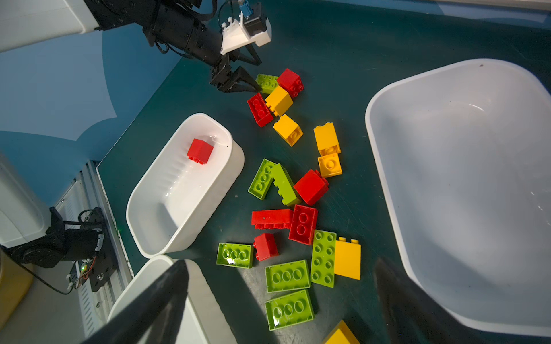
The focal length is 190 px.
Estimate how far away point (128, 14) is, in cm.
26.0
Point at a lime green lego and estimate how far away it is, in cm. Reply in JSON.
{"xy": [322, 271], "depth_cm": 26.1}
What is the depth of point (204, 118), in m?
0.387
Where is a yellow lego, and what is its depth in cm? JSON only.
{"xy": [347, 250], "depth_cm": 25.3}
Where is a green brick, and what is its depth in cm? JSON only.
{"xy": [289, 311], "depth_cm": 26.2}
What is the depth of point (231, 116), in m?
0.448
